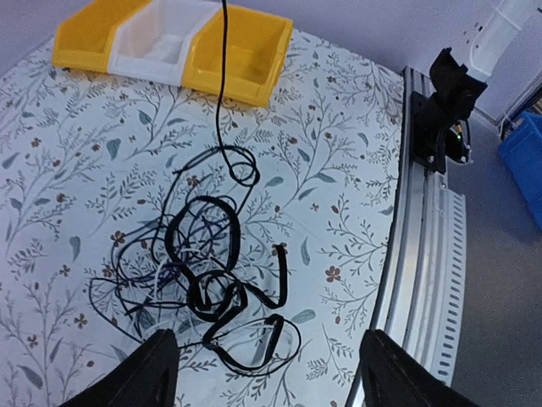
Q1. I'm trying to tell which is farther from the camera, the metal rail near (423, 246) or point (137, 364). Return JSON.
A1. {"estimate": "metal rail near (423, 246)"}

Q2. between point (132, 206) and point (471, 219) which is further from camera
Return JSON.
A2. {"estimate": "point (471, 219)"}

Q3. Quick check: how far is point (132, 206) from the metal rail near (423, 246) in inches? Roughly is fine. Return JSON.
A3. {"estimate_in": 14}

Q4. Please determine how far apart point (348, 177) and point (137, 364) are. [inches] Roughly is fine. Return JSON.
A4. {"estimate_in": 13}

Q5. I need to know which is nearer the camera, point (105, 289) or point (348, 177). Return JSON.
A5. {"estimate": "point (105, 289)"}

